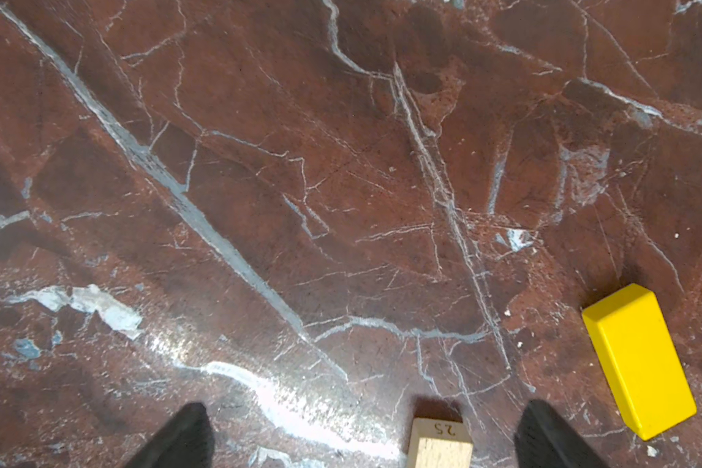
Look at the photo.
Range to the pale tan wooden block at pixel (438, 445)?
Options: 181 mm | 330 mm
Answer: 181 mm
Tell me how wide the yellow block at pixel (622, 320) is.
Options: 32 mm | 64 mm
Answer: 32 mm
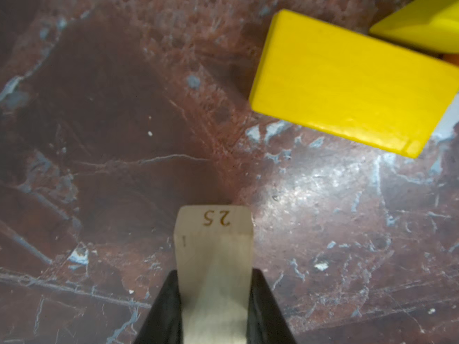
Range to the yellow block at pixel (339, 82)?
Options: 280 mm | 546 mm | 144 mm | 74 mm
Answer: 74 mm
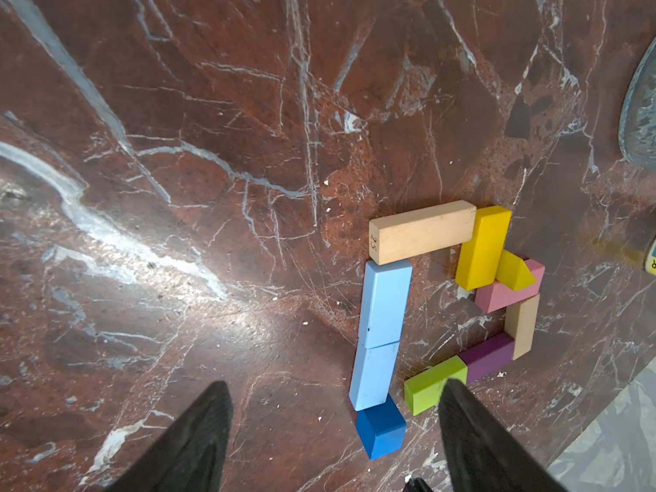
Range to the pink block at pixel (495, 295)?
Options: 247 mm | 151 mm
Answer: 247 mm
